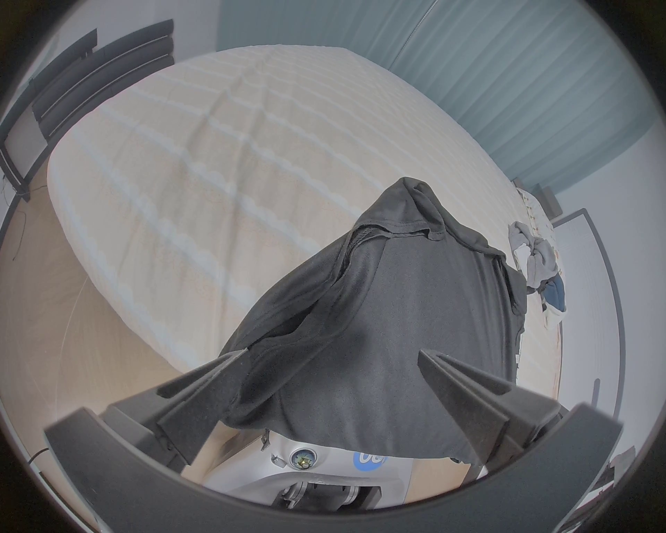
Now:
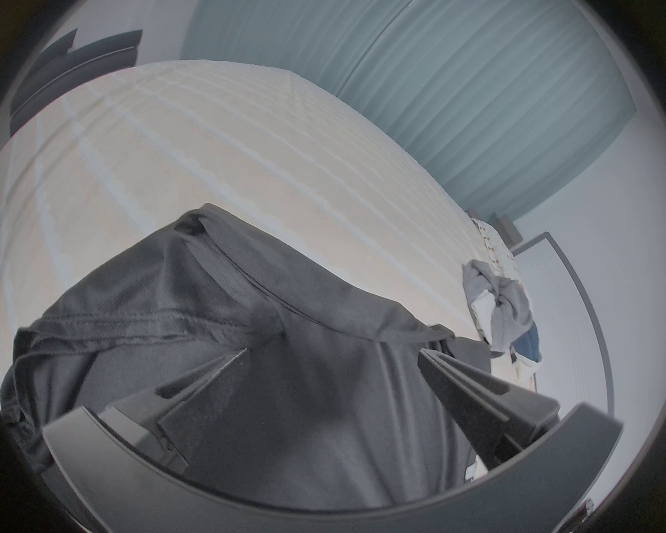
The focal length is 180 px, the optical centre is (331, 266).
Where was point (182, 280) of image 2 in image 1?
[418, 210]
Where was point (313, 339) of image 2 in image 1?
[453, 242]
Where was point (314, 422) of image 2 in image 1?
[460, 275]
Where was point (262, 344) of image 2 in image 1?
[441, 240]
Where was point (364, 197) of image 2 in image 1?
[451, 174]
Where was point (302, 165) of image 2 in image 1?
[420, 152]
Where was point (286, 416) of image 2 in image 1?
[452, 270]
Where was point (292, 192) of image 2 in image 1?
[425, 172]
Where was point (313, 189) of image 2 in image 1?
[431, 170]
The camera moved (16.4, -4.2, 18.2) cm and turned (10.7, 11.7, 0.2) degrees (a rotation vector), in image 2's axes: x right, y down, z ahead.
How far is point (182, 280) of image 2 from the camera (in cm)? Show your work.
Match in image 1: (418, 210)
Lens distortion: too large to triangulate
Depth ≈ 9.1 cm
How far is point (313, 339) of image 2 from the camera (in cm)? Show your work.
Match in image 1: (453, 242)
Lens distortion: too large to triangulate
Depth ≈ 13.1 cm
